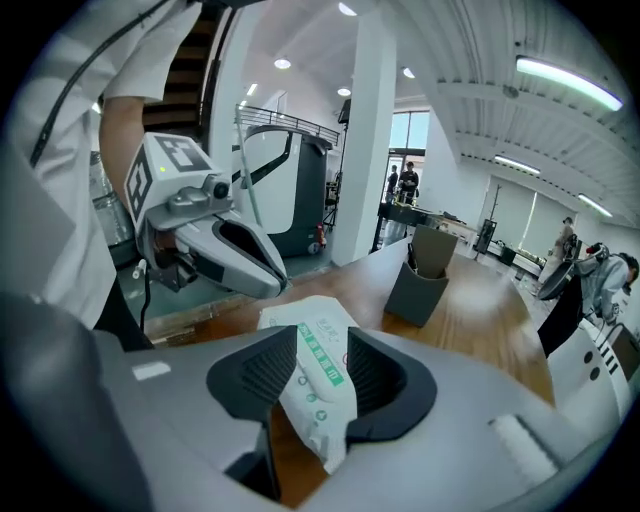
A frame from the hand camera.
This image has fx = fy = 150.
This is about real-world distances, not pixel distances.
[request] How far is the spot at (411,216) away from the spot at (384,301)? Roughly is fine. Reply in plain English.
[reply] The straight-line distance between the spot at (411,216) and the spot at (384,301) is 123 cm.
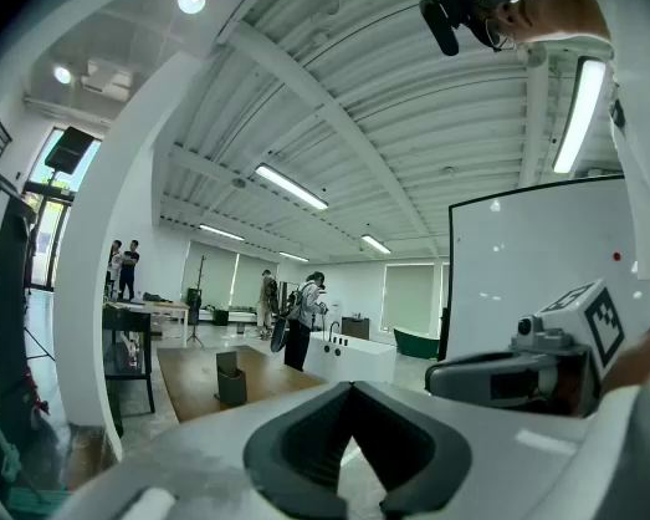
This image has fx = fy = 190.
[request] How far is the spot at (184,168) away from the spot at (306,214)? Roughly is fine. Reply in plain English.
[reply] The straight-line distance between the spot at (184,168) and the spot at (306,214) is 233 cm.
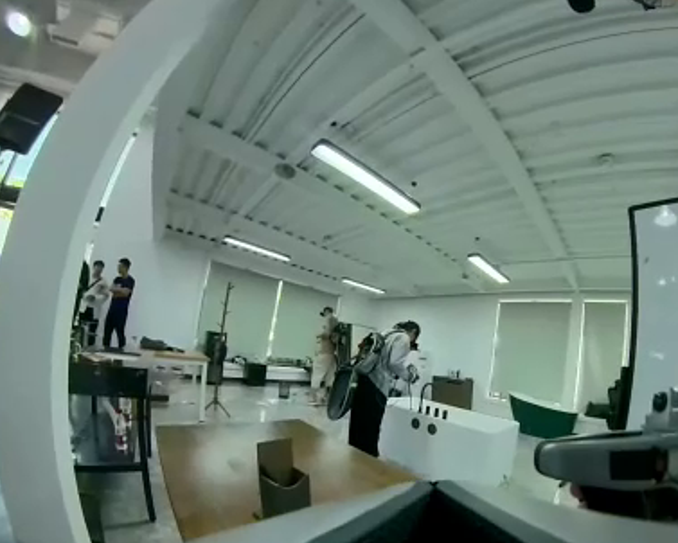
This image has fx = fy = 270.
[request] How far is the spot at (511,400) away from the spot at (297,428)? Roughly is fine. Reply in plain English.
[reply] The straight-line distance between the spot at (511,400) and the spot at (297,428) is 404 cm.
